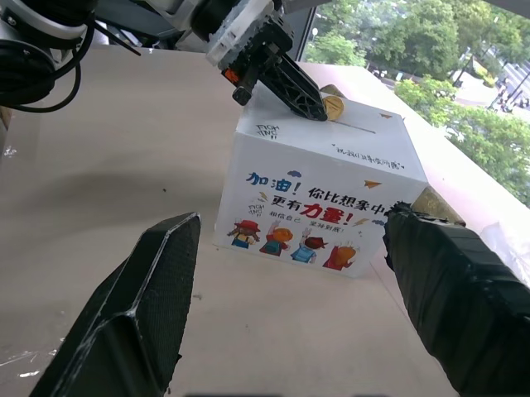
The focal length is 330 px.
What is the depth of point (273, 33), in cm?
25.5
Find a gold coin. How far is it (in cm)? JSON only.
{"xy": [334, 103], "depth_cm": 32.5}
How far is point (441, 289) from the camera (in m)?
0.072
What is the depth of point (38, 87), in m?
0.291
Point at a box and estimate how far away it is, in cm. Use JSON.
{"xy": [311, 186], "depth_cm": 30.2}
